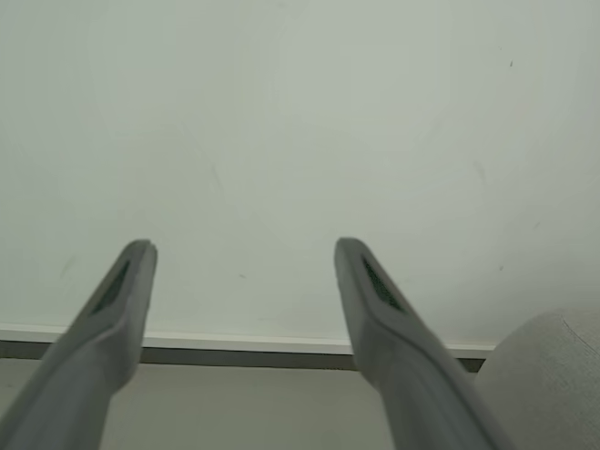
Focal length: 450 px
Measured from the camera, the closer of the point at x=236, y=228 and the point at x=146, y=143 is the point at x=146, y=143.
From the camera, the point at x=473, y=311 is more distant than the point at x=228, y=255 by 0.198 meters.
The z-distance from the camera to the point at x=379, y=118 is 0.666 meters.
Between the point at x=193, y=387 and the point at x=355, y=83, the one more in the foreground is the point at x=355, y=83.
